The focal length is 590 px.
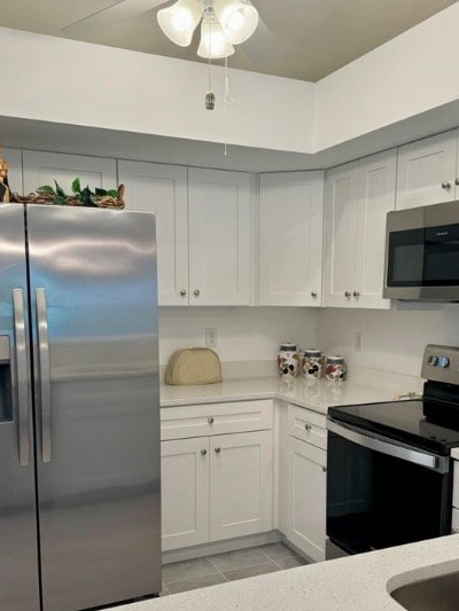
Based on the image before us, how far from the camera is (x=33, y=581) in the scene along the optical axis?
7.75 ft

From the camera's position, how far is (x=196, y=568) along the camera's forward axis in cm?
297

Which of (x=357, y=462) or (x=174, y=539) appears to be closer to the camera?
(x=357, y=462)

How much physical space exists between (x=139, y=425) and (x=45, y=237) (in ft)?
2.87

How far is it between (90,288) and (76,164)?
0.90 meters

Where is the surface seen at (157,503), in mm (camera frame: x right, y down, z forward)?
(-324, 898, 2599)

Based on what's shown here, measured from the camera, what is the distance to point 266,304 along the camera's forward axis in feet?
11.5

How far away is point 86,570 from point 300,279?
6.27 ft

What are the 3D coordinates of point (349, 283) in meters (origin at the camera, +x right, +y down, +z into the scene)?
(0.65, -0.12, 3.15)

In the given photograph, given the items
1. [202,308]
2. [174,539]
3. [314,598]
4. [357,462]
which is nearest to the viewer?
[314,598]

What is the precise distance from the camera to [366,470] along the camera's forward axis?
7.69 ft

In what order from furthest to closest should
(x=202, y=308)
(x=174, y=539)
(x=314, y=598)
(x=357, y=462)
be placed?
1. (x=202, y=308)
2. (x=174, y=539)
3. (x=357, y=462)
4. (x=314, y=598)

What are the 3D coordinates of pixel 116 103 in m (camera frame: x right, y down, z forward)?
(-0.48, -0.87, 2.64)

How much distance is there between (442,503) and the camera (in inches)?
76.0

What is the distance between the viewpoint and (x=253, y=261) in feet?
11.5

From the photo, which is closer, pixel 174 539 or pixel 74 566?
pixel 74 566

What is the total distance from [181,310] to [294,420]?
3.40ft

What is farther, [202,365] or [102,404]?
[202,365]

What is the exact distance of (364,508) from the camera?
2.36 m

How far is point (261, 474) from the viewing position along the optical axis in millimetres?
3144

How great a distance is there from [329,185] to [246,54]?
4.67 ft

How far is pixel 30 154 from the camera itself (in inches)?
117

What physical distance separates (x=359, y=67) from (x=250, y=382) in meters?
1.81
